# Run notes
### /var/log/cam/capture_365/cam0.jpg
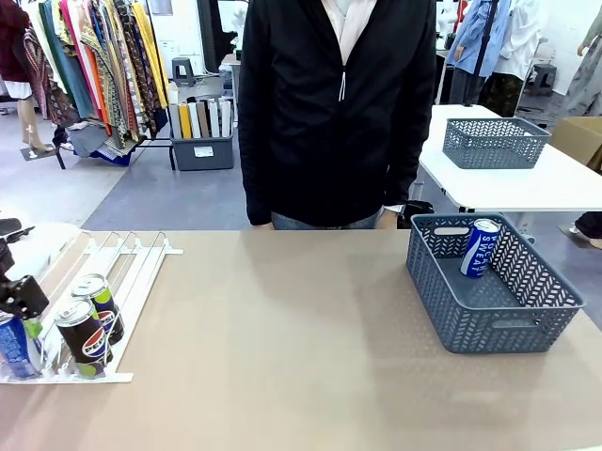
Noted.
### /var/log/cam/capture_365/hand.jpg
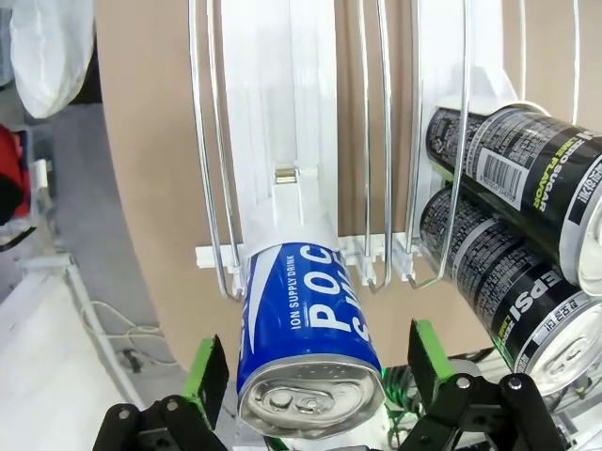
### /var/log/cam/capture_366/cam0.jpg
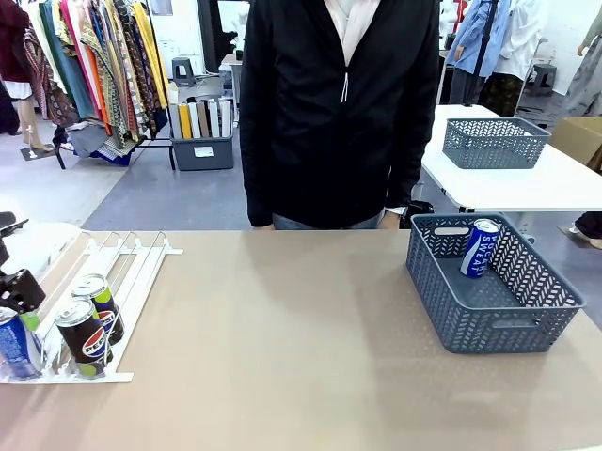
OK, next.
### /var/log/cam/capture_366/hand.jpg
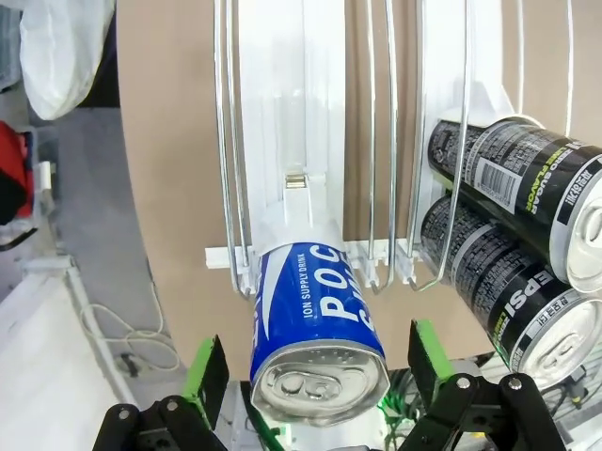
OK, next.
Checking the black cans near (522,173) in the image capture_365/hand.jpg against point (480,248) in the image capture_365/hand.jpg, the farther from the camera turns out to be point (480,248) in the image capture_365/hand.jpg.
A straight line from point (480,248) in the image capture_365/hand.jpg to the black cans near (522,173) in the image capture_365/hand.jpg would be 5.6 cm long.
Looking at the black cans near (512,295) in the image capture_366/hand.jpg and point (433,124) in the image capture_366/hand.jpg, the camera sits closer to the black cans near (512,295) in the image capture_366/hand.jpg.
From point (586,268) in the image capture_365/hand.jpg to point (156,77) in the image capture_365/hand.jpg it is 23.6 cm.
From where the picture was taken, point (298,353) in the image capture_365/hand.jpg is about 10.1 cm away.
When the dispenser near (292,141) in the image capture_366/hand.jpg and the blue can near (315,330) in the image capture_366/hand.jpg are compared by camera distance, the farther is the dispenser.
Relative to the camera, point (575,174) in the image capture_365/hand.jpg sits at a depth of 8.3 cm.
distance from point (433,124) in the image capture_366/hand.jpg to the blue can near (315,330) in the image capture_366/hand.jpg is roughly 16.7 cm
